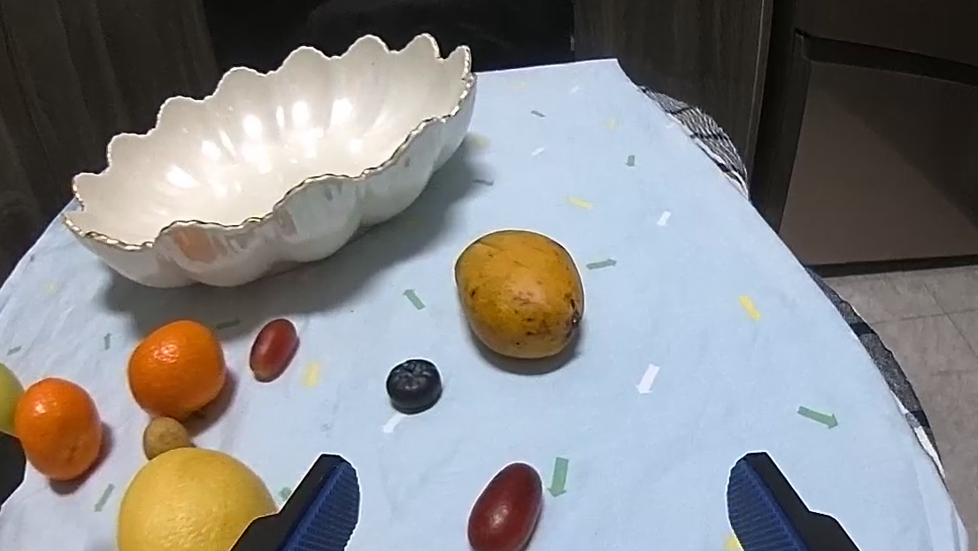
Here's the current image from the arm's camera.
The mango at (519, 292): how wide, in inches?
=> 2
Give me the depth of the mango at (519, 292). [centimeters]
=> 20
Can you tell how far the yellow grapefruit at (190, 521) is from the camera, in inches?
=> 5
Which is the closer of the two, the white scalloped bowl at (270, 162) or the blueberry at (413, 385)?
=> blueberry
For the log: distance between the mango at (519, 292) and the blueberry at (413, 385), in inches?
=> 2
